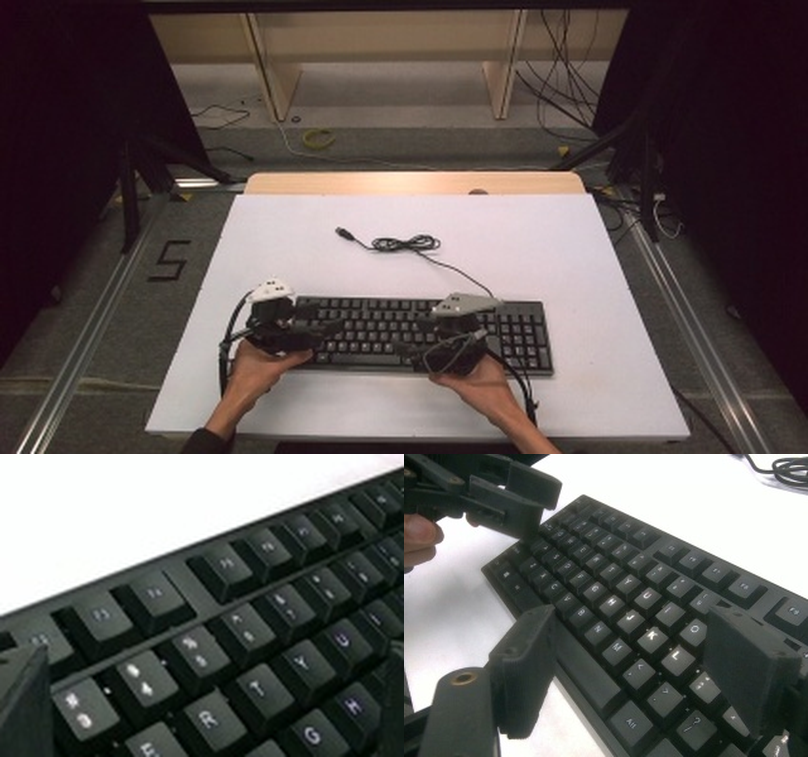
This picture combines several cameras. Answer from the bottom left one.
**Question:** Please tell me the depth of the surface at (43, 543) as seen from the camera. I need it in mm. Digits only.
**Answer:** 199

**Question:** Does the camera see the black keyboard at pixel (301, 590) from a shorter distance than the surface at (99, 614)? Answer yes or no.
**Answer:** No.

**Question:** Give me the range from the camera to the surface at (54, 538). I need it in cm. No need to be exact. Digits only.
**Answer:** 20

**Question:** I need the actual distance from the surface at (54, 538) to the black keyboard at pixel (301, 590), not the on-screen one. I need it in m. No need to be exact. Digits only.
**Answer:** 0.09

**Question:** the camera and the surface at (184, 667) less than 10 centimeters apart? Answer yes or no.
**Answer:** No.

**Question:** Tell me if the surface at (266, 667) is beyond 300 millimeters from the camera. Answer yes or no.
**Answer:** No.

